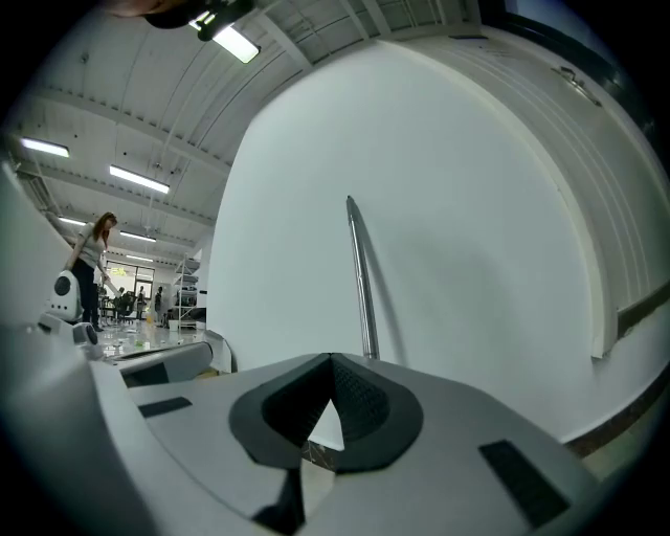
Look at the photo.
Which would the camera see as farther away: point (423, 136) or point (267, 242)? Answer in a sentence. It would be point (267, 242).
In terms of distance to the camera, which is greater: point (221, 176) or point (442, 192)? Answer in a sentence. Point (221, 176) lies farther out.
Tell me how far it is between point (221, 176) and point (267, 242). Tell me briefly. Close to 326.0 cm.
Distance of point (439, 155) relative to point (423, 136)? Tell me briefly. About 8.2 cm, straight-line.
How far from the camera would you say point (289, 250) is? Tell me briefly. 45.0 cm.
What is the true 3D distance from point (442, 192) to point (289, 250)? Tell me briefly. About 40.9 cm apart.
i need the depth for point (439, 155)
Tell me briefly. Estimated at 27.6 cm.
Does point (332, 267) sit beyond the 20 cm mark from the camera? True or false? True
